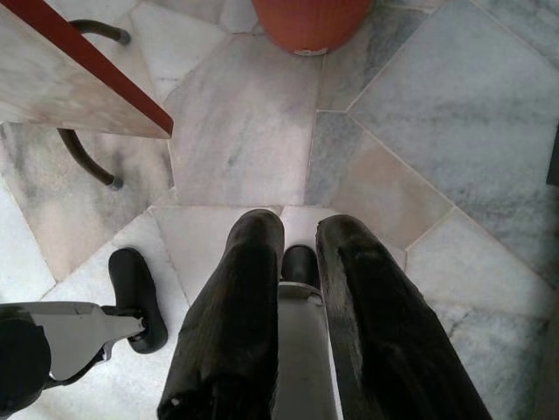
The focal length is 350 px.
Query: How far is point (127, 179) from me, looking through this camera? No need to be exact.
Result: The camera is 67 centimetres from point (127, 179).
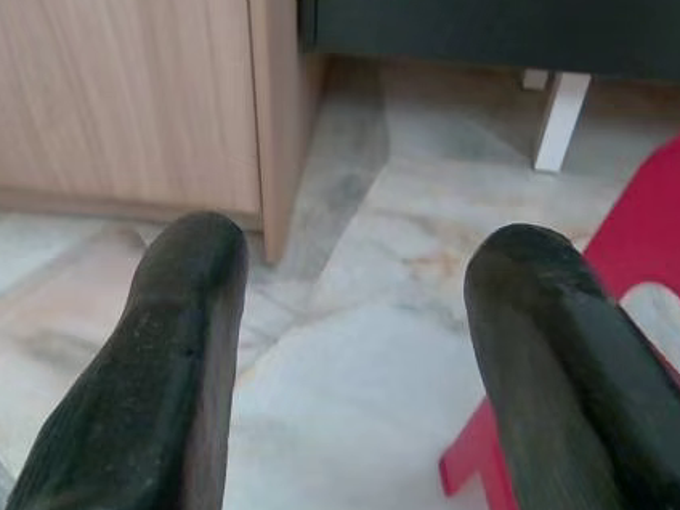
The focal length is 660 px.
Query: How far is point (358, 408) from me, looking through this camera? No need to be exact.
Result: The camera is 71 centimetres from point (358, 408).
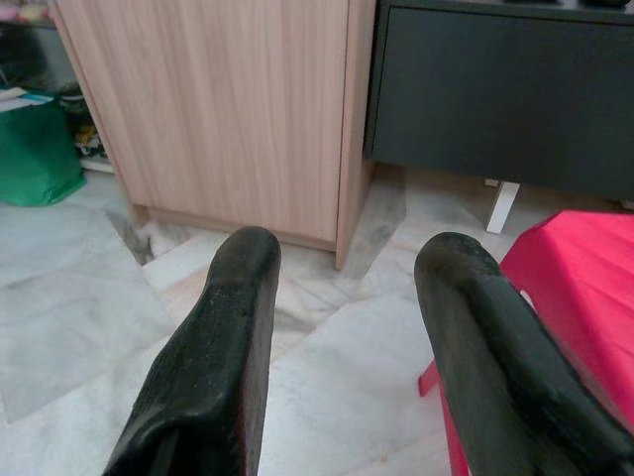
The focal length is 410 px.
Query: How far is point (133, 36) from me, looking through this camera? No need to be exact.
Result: The camera is 74 centimetres from point (133, 36).
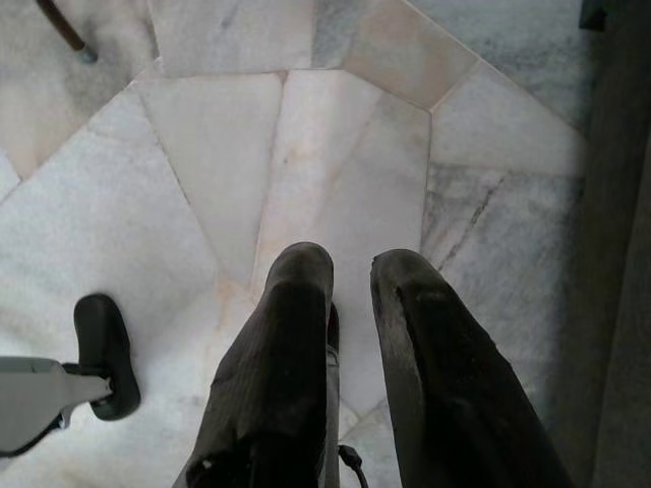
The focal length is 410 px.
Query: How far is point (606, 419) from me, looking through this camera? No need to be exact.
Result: The camera is 50 centimetres from point (606, 419).
